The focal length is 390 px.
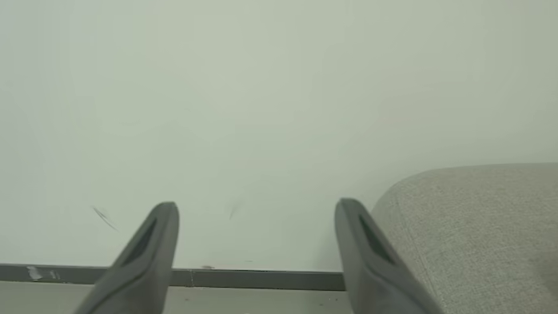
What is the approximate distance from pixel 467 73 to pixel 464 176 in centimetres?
17.4

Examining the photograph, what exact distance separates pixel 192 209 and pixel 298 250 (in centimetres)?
20.1

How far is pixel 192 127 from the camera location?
2.017ft

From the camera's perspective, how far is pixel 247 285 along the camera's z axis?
0.750 m

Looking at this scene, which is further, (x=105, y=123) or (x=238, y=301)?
(x=238, y=301)

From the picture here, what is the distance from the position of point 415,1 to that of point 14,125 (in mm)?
630

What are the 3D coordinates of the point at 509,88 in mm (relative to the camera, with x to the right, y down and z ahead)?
(299, -87, 564)

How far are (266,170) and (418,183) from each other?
250mm

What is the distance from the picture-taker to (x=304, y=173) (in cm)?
63.9

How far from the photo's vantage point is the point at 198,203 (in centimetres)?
67.7

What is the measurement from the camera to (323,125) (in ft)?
1.976

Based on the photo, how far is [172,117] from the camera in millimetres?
608

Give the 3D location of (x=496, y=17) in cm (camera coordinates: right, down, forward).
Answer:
(26.1, -16.8, 52.7)

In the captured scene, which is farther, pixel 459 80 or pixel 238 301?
pixel 238 301

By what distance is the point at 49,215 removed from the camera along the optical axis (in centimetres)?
70.9

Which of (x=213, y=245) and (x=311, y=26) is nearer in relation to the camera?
(x=311, y=26)

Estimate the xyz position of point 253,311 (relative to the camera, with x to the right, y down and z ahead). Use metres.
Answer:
(-0.047, 0.285, 0.704)

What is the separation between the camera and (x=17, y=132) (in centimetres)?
63.4

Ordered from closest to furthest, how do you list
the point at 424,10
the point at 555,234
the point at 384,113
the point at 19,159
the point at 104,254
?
the point at 555,234 < the point at 424,10 < the point at 384,113 < the point at 19,159 < the point at 104,254

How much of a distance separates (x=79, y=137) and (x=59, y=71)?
10.7 cm

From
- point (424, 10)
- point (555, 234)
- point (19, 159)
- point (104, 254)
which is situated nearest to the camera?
point (555, 234)

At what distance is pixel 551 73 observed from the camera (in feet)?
1.812

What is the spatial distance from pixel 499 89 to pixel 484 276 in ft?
1.100
